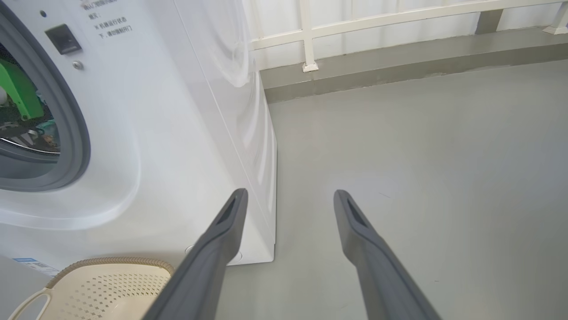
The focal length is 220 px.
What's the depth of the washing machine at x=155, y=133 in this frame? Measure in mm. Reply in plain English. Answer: It's roughly 216 mm from the lens.
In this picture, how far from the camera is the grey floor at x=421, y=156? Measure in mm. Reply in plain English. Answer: I'd estimate 583 mm.
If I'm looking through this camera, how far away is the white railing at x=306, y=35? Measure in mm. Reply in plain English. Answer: The white railing at x=306, y=35 sits about 837 mm away.
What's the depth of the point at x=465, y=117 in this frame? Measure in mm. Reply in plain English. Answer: Roughly 668 mm from the viewpoint.
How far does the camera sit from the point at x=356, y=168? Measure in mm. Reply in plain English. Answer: The point at x=356, y=168 sits about 596 mm away.
